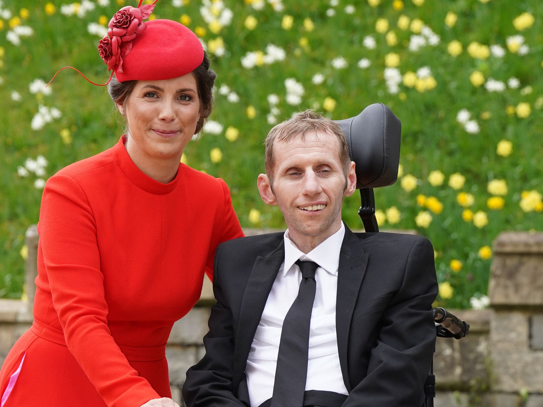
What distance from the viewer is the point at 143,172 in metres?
4.82

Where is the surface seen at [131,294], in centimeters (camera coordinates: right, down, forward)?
(-45, 29, 464)

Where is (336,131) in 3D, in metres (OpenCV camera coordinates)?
(0.22, -0.24, 4.81)

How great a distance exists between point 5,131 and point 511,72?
135 inches

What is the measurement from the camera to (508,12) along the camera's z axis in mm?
9643

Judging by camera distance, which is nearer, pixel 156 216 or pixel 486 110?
pixel 156 216

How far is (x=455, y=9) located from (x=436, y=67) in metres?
0.88

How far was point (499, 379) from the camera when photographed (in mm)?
6930

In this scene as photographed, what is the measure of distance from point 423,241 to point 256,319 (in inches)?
23.0

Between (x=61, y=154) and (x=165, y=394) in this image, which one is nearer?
(x=165, y=394)

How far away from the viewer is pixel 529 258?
6.67 meters

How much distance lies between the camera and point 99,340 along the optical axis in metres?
4.14

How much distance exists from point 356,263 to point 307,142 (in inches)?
16.5

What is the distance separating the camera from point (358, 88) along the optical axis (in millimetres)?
9288

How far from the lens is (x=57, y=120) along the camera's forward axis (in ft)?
32.6

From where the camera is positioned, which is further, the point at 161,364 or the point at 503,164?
the point at 503,164

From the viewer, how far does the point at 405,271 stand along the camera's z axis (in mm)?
4481

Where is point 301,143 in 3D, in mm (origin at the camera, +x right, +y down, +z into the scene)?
(97, -193, 4681)

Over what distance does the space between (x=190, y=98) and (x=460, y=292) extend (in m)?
3.12

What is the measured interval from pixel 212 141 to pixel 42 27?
2.51m

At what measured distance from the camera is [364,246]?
189 inches
